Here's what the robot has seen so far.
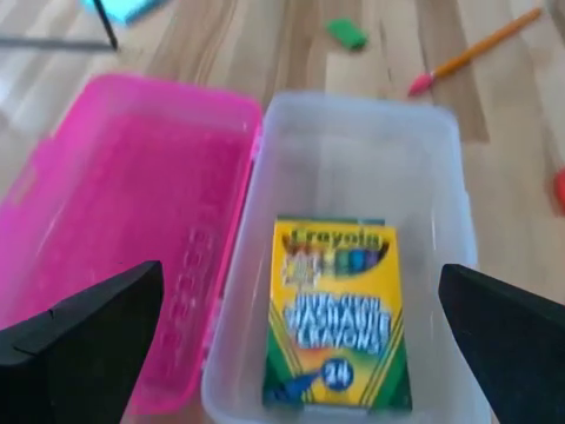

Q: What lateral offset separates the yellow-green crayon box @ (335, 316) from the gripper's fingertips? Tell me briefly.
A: Roughly 0.019 m to the right.
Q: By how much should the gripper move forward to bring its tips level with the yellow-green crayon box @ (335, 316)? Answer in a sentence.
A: That'd be 0.068 m.
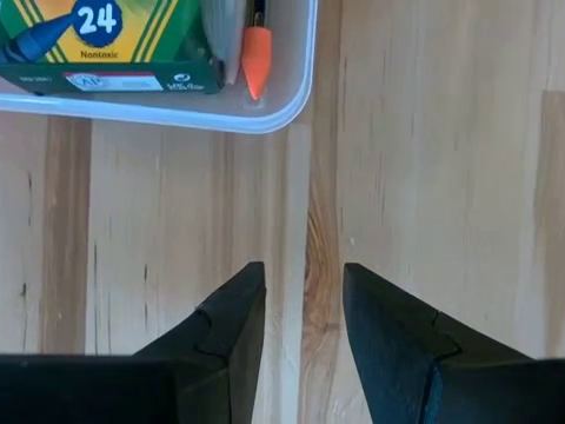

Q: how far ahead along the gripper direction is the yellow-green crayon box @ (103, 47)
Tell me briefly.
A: Something like 0.031 m.
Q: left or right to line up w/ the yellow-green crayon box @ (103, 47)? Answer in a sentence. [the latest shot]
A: Pretty sure it's left.
